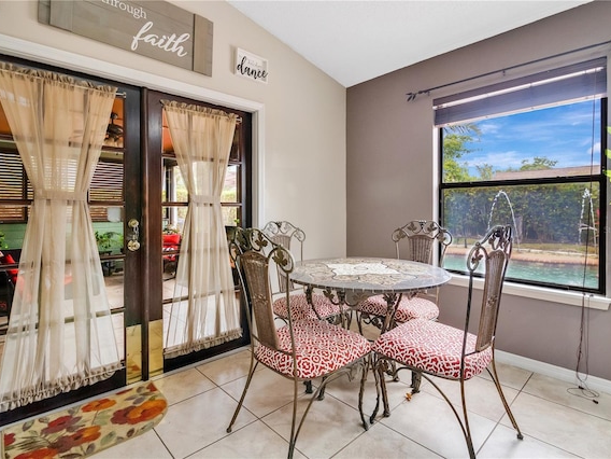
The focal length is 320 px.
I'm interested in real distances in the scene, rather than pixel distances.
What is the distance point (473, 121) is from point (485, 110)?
151mm

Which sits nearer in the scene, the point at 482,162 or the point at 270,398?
the point at 270,398

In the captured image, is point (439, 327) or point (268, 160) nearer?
point (439, 327)

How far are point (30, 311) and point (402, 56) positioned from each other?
3445 millimetres

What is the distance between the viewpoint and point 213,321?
2.58 meters

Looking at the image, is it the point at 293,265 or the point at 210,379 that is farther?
the point at 210,379

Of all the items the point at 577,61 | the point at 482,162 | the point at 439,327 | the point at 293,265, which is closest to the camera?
the point at 293,265

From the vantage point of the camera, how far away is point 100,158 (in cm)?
208

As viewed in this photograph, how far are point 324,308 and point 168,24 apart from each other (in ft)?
7.69

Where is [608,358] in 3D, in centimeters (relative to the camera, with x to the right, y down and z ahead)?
(204, 87, 220)

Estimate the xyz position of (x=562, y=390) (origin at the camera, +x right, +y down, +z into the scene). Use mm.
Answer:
(1755, 1102, 2218)

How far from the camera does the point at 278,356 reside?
162 centimetres

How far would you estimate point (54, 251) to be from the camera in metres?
1.84

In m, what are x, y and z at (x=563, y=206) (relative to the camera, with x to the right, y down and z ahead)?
(1.92, -0.17, 2.42)

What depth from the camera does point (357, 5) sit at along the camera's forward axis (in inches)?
94.3

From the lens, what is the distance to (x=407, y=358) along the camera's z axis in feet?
5.33

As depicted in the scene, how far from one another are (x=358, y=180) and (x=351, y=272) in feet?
5.86

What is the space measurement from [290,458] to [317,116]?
115 inches

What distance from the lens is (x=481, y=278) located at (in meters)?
2.78

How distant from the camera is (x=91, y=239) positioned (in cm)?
198

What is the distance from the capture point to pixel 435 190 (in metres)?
3.02

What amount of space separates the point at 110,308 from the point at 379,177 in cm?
269

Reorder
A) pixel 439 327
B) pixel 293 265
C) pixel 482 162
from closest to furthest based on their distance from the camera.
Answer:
pixel 293 265 → pixel 439 327 → pixel 482 162
